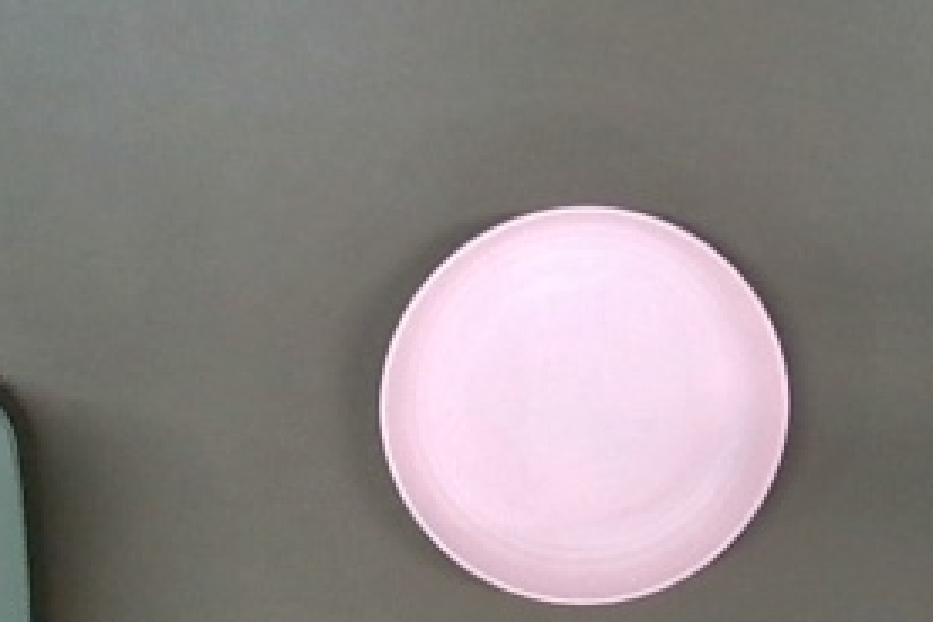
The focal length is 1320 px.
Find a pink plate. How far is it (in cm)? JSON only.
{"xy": [586, 370], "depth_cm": 66.2}
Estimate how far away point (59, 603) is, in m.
0.680
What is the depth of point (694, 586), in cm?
68.0
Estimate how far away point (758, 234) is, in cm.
65.4
